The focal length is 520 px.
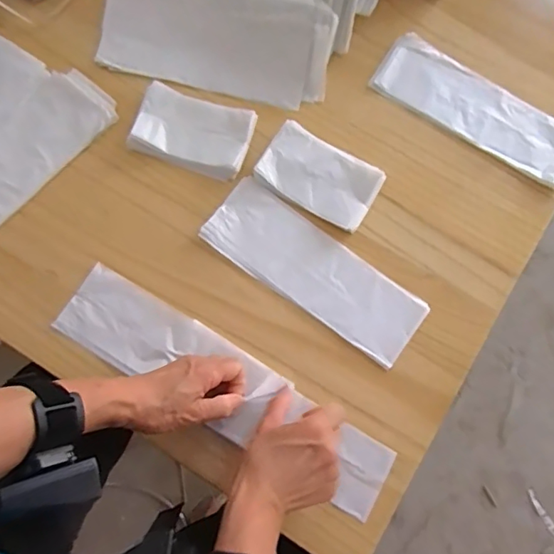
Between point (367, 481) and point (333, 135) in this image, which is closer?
point (367, 481)

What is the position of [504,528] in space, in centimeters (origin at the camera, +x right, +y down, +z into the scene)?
(40.7, 44.9, 93.9)

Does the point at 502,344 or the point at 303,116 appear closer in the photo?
the point at 303,116

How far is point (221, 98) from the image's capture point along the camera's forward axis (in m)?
0.601

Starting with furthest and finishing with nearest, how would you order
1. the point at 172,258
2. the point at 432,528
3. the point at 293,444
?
the point at 432,528 > the point at 172,258 > the point at 293,444

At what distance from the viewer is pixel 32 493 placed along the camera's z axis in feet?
1.213

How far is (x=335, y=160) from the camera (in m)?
0.590

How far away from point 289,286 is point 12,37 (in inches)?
17.58

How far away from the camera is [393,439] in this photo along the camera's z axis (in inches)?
20.65

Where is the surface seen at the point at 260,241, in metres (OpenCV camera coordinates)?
(-0.018, -0.039, 0.567)

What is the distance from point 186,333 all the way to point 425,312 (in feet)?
0.826

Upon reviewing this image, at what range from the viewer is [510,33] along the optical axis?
2.165 feet

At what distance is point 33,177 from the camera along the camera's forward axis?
0.576 m

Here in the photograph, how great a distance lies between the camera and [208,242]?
1.850 ft

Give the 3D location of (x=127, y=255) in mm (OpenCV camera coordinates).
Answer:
(-161, -23, 563)

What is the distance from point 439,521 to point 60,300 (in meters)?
0.765

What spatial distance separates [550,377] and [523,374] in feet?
0.166

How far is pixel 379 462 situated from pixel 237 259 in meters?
0.252

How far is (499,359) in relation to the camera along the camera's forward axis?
1.002m

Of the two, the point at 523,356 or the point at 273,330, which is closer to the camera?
the point at 273,330

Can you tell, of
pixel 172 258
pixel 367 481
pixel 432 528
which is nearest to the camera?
pixel 367 481

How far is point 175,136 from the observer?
58.8 centimetres

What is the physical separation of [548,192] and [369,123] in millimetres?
217
